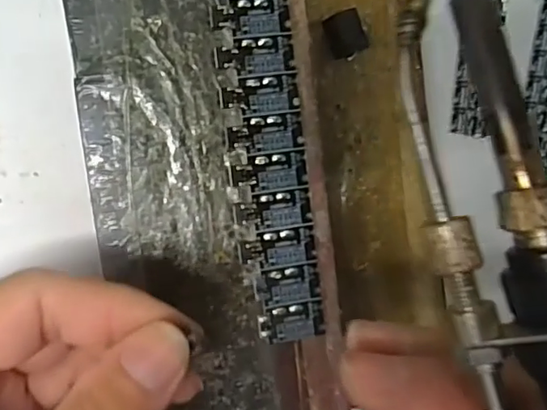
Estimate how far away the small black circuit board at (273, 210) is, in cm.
15.4
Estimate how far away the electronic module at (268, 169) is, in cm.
15.2
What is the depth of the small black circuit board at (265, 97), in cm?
15.1
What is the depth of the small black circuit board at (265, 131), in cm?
15.1
